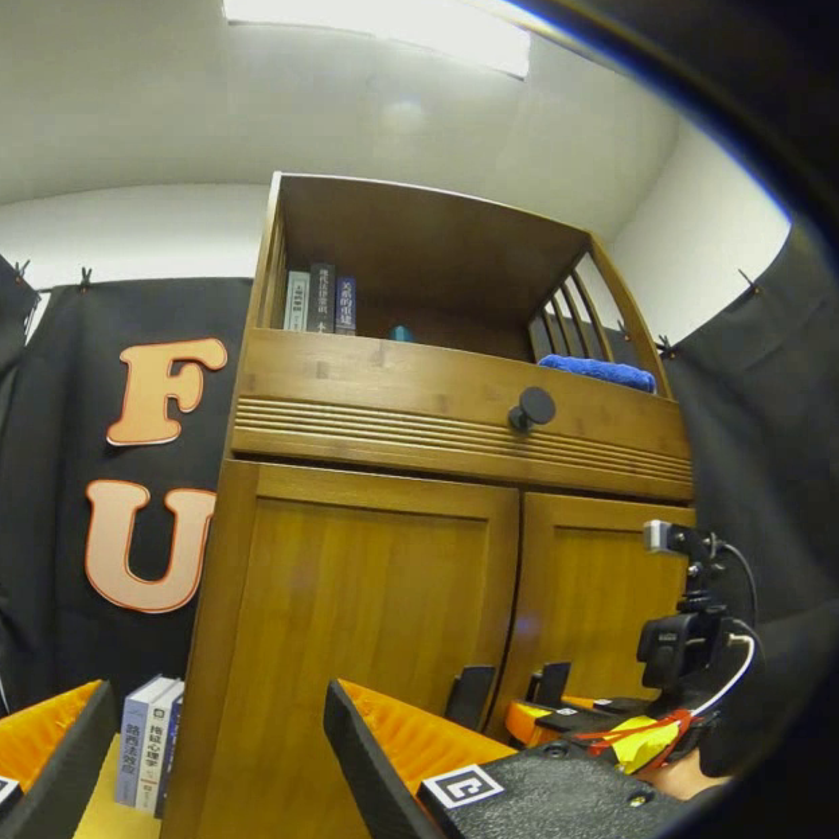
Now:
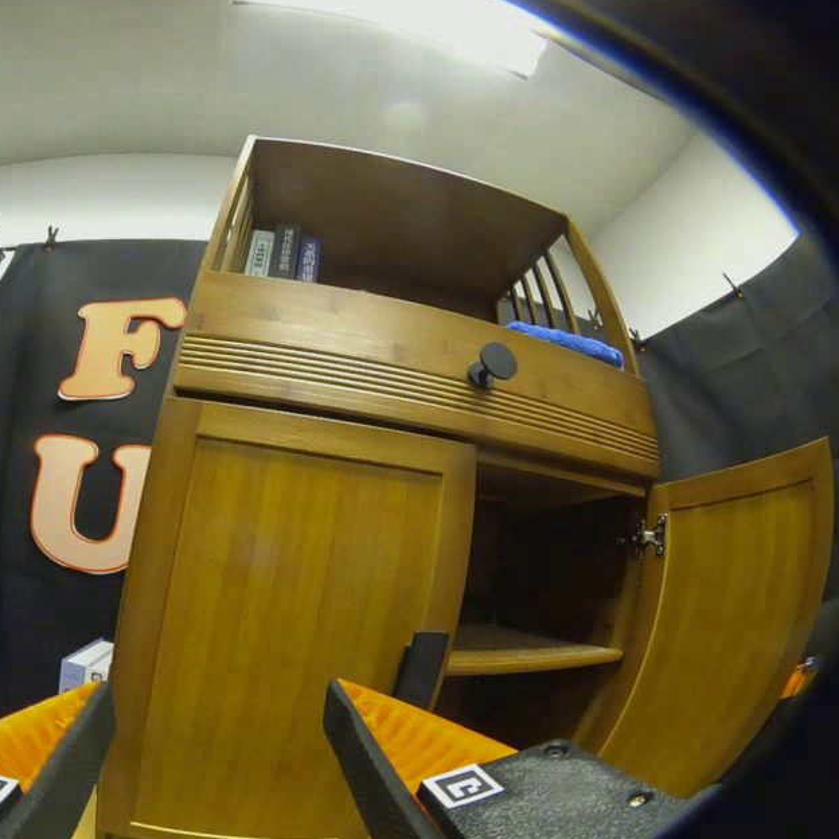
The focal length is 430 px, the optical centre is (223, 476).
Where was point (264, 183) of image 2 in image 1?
[294, 223]
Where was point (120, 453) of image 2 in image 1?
[171, 497]
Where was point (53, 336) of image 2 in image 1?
[96, 381]
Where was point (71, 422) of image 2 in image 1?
[121, 467]
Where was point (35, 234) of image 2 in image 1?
[69, 275]
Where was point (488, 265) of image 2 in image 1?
[519, 289]
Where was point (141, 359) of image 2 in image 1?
[186, 403]
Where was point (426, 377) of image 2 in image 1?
[470, 425]
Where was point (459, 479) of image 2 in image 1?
[504, 523]
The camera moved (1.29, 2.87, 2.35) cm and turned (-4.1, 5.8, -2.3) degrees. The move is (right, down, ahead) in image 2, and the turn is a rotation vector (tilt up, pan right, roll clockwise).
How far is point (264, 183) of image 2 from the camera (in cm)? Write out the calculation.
In image 1: (294, 223)
Lens distortion: too large to triangulate
Depth ~ 60.8 cm
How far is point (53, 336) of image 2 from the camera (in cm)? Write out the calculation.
In image 1: (96, 381)
Lens distortion: too large to triangulate
Depth ~ 97.8 cm
